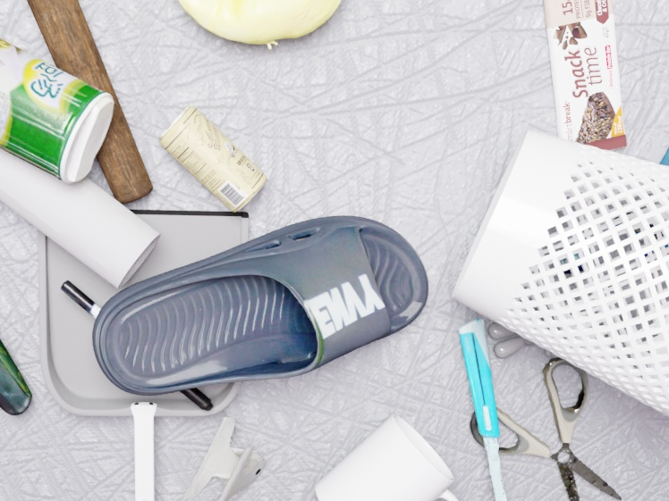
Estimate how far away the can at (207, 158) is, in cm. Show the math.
Edges: (173, 121), (253, 198)
Actual size ≈ 8.4 cm
Apparent size = √((253 − 173)² + (198 − 121)²) = 111 px
Focal length ≈ 820 px
Depth = focal length × actual size / apparent size = 820 × 8.4 / 111 = 62.1 cm
